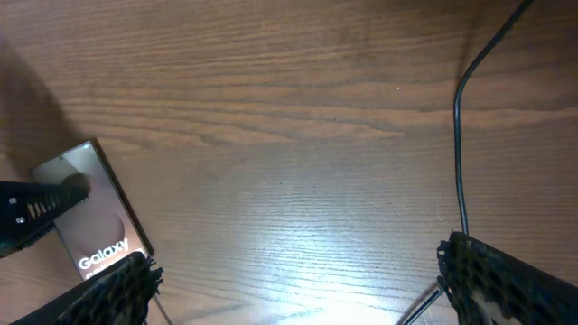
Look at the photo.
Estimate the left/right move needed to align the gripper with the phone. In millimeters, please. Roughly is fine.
230 millimetres left.

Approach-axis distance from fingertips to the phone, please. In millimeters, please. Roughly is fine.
216 millimetres.

